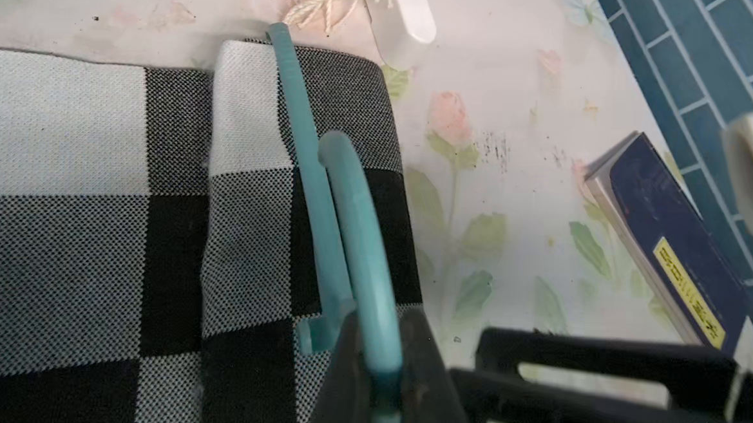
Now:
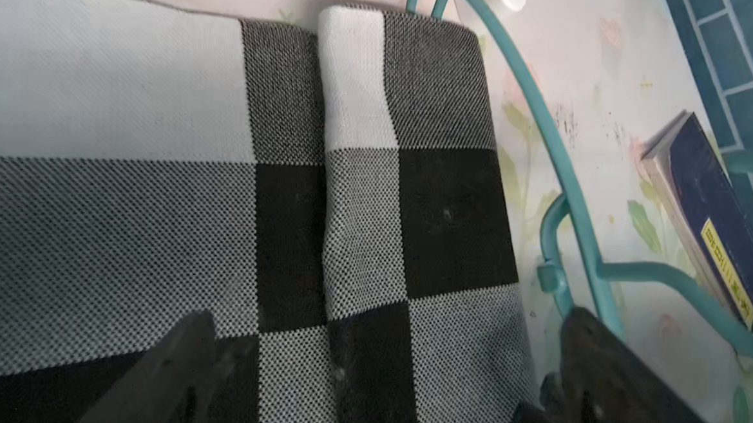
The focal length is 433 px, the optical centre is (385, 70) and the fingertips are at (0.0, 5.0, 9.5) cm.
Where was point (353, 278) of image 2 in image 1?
[229, 296]
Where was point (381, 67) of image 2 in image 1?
[274, 98]
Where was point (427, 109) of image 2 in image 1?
[322, 134]
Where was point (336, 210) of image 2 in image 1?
[214, 232]
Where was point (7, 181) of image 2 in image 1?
out of view
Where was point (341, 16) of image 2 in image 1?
[232, 51]
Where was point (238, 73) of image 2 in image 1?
[139, 114]
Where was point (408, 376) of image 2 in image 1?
[287, 397]
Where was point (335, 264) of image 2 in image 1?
[210, 284]
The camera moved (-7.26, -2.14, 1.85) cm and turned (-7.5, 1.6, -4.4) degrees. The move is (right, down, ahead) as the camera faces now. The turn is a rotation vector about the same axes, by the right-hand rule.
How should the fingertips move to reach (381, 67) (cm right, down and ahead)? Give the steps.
Match in image 1: (274, 98)
Lens distortion: small
With the camera's turn undone = (274, 98) rotated by (7.5, -1.6, 4.4) degrees = (261, 32)
Disparity in x = 261 − 381 = -120 px
Pixels from centre = 261 − 385 = -124 px
Depth = (focal length × move right − pixels from centre × move ahead) / disparity = (433 × (-7.26) − (-124) × 1.85) / (-120) = (-3143.58 − (-229.4)) / (-120) = -2914.18 / (-120) = 24.3 cm
Right of the camera = (x − centre x) × depth / focal length = (381 − 385) × 24.3 / 433 = -0.2 cm
Down from the camera = (y − centre y) × depth / focal length = (67 − 70) × 24.3 / 433 = -0.2 cm
From the fingertips = (right, down, depth) − fingertips = (-0.2, -0.2, 24.3) − (0.0, 5.0, 9.5) = (-0.2, -5.2, 14.8) cm
Between the fingers? no
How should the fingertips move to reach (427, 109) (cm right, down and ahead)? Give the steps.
Match in image 1: (322, 134)
Lens distortion: small
With the camera's turn undone = (322, 134) rotated by (7.5, -1.6, 4.4) degrees = (308, 72)
Disparity in x = 308 − 427 = -119 px
Pixels from centre = 308 − 385 = -77 px
Depth = (focal length × move right − pixels from centre × move ahead) / disparity = (433 × (-7.26) − (-77) × 1.85) / (-119) = (-3143.58 − (-142.45)) / (-119) = -3001.13 / (-119) = 25.2 cm
Right of the camera ≈ 2.4 cm
Down from the camera ≈ 2.1 cm
From the fingertips = (right, down, depth) − fingertips = (2.4, 2.1, 25.2) − (0.0, 5.0, 9.5) = (2.4, -2.9, 15.7) cm
Between the fingers? no
